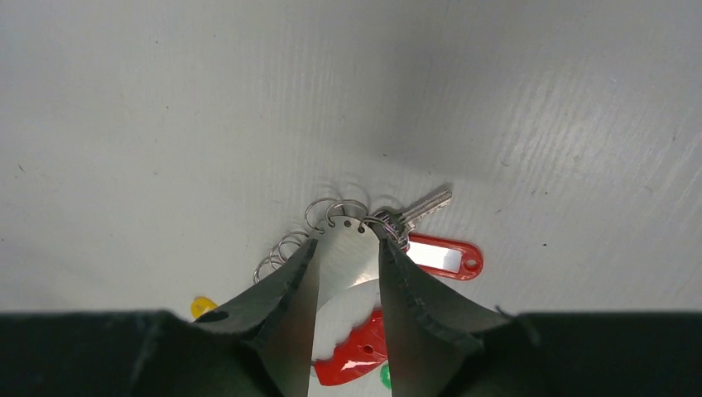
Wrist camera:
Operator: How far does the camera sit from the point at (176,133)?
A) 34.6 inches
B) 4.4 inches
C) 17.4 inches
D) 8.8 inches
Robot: D) 8.8 inches
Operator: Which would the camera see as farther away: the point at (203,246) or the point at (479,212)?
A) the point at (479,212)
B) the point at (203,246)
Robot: B) the point at (203,246)
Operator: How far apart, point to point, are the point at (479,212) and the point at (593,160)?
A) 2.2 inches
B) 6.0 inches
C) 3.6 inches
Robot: A) 2.2 inches
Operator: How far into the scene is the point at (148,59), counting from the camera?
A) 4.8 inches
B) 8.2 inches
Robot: B) 8.2 inches
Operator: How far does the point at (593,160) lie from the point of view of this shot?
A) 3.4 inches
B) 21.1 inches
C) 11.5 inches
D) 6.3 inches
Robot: D) 6.3 inches
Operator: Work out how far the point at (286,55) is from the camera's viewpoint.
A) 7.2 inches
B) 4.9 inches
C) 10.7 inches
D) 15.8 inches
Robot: A) 7.2 inches
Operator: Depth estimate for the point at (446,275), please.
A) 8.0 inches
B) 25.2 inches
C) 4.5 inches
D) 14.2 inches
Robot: A) 8.0 inches
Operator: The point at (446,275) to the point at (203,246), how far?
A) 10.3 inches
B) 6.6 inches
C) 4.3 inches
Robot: B) 6.6 inches
